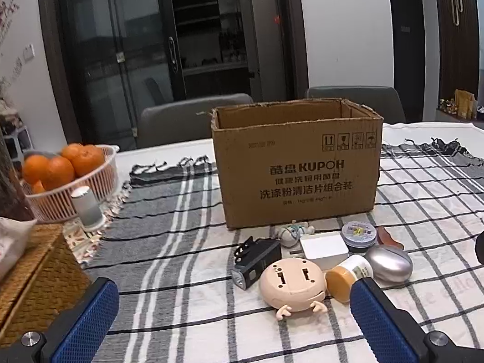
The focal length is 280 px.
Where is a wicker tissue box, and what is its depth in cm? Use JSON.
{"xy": [9, 301], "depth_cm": 19.1}
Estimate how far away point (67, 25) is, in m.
1.310
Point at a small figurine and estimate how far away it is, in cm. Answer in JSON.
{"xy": [294, 232], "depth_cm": 35.8}
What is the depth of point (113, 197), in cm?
54.8
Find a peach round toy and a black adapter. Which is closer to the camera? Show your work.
Peach round toy: pixel (294, 284), depth ~ 26.5 cm
Black adapter: pixel (256, 261), depth ~ 31.5 cm
Comparison: 26.5 < 31.5
Closer: peach round toy
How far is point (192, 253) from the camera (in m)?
0.378
